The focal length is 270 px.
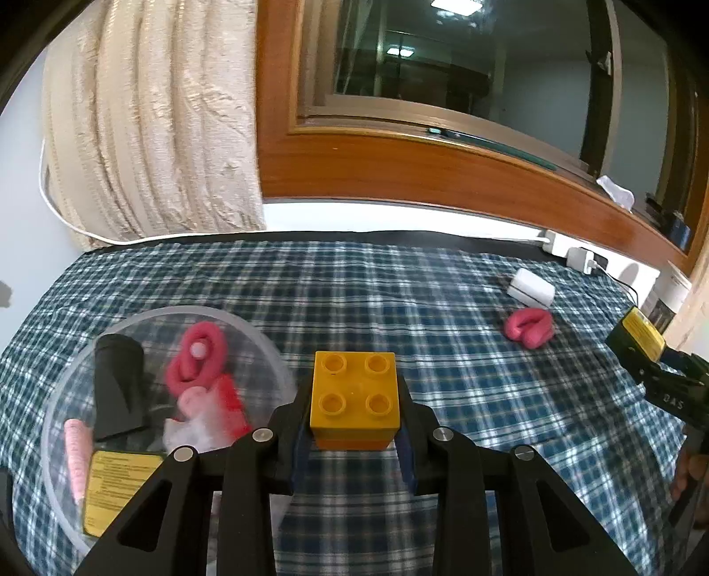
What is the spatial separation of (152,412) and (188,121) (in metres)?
0.358

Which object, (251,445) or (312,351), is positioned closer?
(251,445)

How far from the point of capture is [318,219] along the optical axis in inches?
16.28

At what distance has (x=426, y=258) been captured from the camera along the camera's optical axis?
37.5cm

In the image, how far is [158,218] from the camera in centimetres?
34.7

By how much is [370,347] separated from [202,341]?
0.461 feet

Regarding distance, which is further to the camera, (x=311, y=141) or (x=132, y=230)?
(x=132, y=230)

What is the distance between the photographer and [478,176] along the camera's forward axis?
0.364 m

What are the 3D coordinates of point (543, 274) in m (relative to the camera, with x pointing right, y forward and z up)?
(0.317, 0.383, 0.064)

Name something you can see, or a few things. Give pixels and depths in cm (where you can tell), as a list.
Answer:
- pale pink stick (77,456)
- white case (531,289): 29.2 cm
- pink hair tie (197,361)
- clear round bowl (262,337)
- checked cloth (376,288): 30.5 cm
- yellow block (354,396): 9.3 cm

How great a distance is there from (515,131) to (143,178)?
688 mm

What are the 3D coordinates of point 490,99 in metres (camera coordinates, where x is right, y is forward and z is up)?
(0.276, 0.385, 0.438)

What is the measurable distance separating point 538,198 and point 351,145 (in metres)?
0.339

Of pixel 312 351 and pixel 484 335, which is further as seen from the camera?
pixel 484 335

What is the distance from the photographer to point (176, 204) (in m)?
0.339

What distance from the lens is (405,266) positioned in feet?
1.153

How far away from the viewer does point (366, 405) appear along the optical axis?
0.089 meters

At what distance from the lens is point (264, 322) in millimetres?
252
